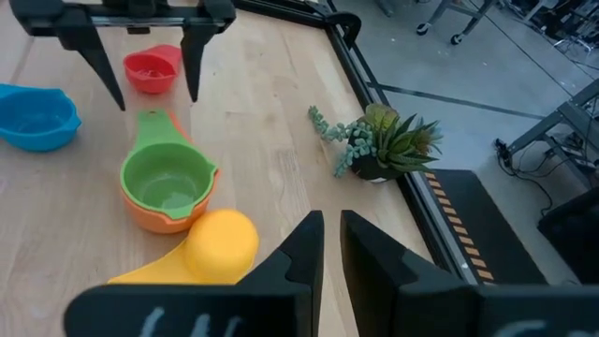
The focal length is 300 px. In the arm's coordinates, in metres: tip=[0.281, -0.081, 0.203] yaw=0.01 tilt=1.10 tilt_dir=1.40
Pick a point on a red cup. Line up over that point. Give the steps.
Red cup: at (153, 68)
Spot straight below the gripper: below the image
Gap right in the image: about -0.156 m
Gap up in the image: about 0.304 m
Image right, in the arm's axes = (cos(yaw), sin(yaw)) = (cos(0.01), sin(0.01)) = (1.000, 0.010)
Image up, in the arm's axes = (-sin(yaw), cos(yaw)) = (-0.010, 1.000)
Move = gap right * image right + gap up * image up = -0.156 * (1.000, 0.010) + 0.304 * (-0.010, 1.000) = (-0.159, 0.302) m
New position = tip + move = (0.281, -0.081) + (-0.159, 0.302) = (0.122, 0.221) m
Distance to move = sqrt((-0.159)^2 + 0.302^2) = 0.341 m
Already lined up (within 0.02 m)? 0.341 >= 0.02, so no
